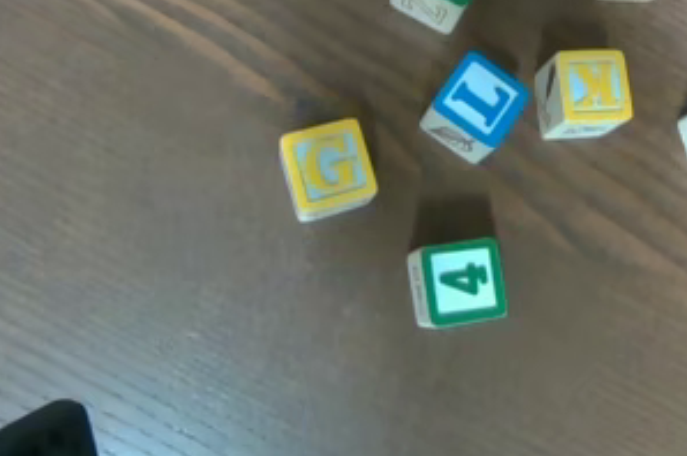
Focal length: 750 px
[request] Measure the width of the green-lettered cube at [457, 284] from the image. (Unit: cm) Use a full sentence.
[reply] Edge to edge, the green-lettered cube at [457, 284] spans 3.5 centimetres.
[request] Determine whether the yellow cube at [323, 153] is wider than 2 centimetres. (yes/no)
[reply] yes
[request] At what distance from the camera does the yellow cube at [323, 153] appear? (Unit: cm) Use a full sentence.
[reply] The yellow cube at [323, 153] lies at roughly 27.8 centimetres from the camera.
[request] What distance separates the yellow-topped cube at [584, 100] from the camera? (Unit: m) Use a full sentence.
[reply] The estimated depth of the yellow-topped cube at [584, 100] from the camera is 0.304 metres.
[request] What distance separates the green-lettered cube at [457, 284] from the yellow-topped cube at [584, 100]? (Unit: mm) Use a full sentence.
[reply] Measured in 3D, the distance from the green-lettered cube at [457, 284] to the yellow-topped cube at [584, 100] is 91 millimetres.
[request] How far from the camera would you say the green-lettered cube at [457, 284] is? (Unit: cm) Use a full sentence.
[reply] The green-lettered cube at [457, 284] appears at a camera distance of 28.0 centimetres.
